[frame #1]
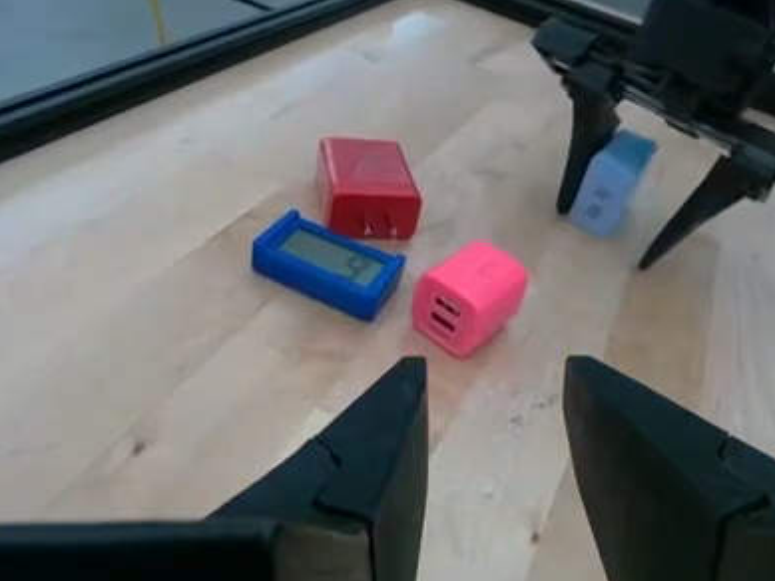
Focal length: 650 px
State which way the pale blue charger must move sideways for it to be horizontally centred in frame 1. Left
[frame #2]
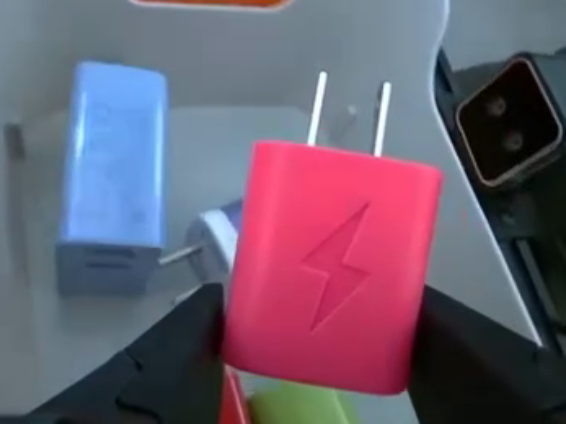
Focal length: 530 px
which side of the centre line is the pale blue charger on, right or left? Left
